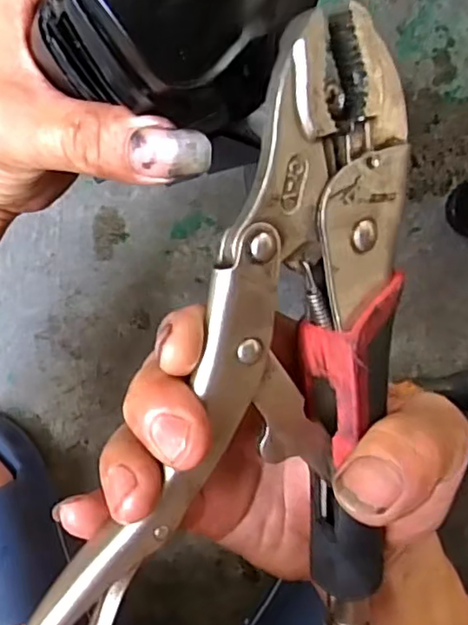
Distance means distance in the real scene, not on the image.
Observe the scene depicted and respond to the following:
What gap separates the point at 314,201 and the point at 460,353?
37.4 centimetres

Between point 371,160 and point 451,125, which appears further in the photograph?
point 451,125

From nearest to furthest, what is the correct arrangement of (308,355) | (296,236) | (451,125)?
(296,236) → (308,355) → (451,125)

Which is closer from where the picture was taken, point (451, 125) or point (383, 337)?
point (383, 337)

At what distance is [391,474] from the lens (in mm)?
182

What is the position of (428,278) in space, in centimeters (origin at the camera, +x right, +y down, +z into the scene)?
(15.2, -2.6, 49.9)

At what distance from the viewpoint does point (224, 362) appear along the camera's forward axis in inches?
6.95

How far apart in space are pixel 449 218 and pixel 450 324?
0.087 m

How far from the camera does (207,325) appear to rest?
0.174m

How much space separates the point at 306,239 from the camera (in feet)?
0.598

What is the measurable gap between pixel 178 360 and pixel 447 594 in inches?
7.75

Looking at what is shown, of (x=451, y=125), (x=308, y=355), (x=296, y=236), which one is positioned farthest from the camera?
(x=451, y=125)

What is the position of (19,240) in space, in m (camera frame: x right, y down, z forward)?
(-0.166, -0.055, 0.444)

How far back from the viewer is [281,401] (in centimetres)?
19.1

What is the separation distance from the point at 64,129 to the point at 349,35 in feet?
0.286

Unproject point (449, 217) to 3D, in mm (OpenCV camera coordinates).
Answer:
(162, -72, 484)

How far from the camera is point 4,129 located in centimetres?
18.6

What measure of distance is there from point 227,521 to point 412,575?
102 mm

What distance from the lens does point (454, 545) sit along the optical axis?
545mm

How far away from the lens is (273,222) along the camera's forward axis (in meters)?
0.175

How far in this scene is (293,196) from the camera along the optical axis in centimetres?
17.7
